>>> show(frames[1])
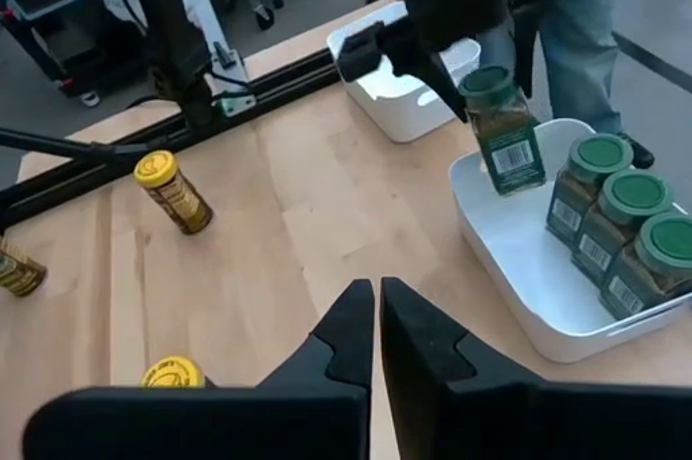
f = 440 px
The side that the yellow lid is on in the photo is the left.
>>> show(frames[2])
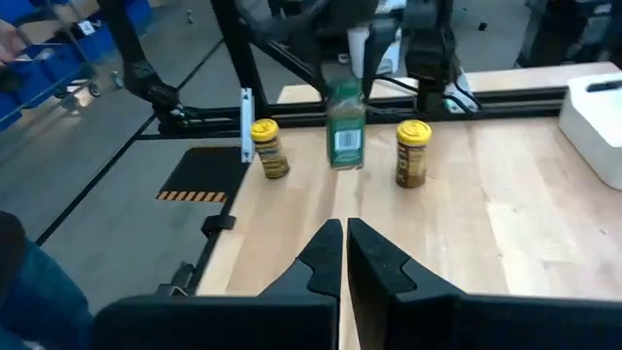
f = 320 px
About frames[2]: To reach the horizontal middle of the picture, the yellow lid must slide left.
